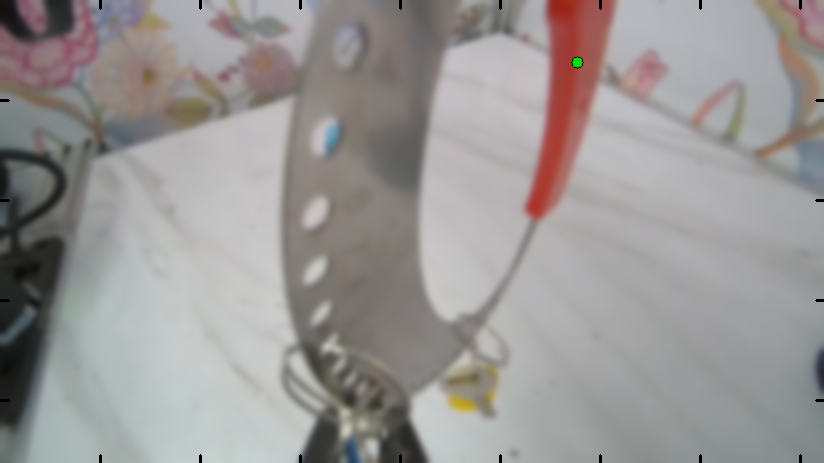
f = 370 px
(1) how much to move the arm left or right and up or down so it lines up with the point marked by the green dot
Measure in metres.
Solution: right by 0.043 m, then up by 0.080 m
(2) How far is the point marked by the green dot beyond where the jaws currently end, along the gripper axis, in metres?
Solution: 0.013 m
